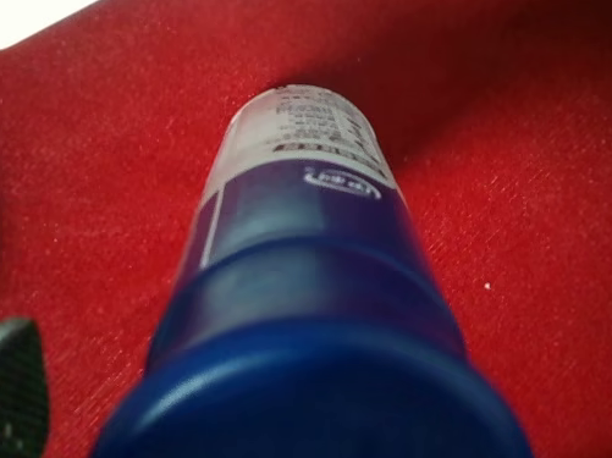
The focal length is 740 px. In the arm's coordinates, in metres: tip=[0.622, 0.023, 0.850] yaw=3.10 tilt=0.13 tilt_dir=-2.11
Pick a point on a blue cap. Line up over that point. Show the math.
Blue cap: pixel (315, 369)
Where the gripper would land: (307, 160)
Offset right in the picture ≈ -0.007 m
Offset up in the picture ≈ 0.026 m (as if seen from straight overhead; perspective puts the point's pixel below the landing spot)
Picture right, in the arm's axes = (cos(yaw), sin(yaw)) = (cos(3.10), sin(3.10)) = (-0.999, 0.042)
Picture up, in the arm's axes = (-sin(yaw), cos(yaw)) = (-0.042, -0.999)
Move = offset right × picture right + offset up × picture up = -0.007 × (-0.999, 0.042) + 0.026 × (-0.042, -0.999) = (0.006, -0.026) m
New position = tip + move = (0.622, 0.023) + (0.006, -0.026) = (0.628, -0.003) m
Length of the move = √(0.006² + (-0.026)²) = 0.027 m
Lined up before the move (within 0.02 m)? 0.027 ≥ 0.02, so no
